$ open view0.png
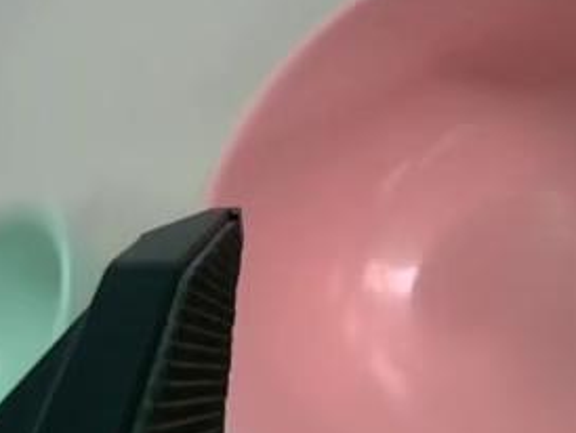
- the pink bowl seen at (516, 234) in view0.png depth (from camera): 213 millimetres.
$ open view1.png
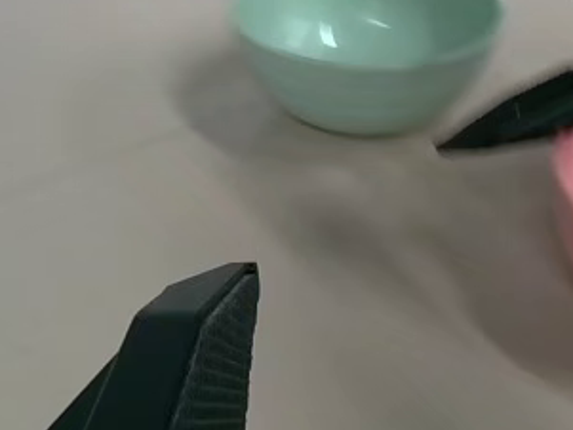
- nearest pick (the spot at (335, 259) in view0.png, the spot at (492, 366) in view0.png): The spot at (492, 366) in view0.png.
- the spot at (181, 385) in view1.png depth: 69 millimetres.
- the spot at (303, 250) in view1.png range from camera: 308 millimetres.
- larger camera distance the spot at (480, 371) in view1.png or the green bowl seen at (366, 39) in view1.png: The green bowl seen at (366, 39) in view1.png.
